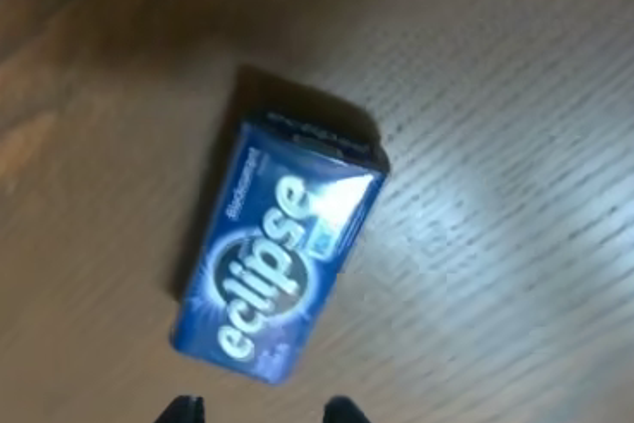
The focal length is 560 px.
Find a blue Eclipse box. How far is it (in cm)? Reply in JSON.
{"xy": [306, 172], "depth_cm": 13.8}
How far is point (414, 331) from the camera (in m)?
0.183
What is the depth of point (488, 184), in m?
0.158
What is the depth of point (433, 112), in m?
0.151
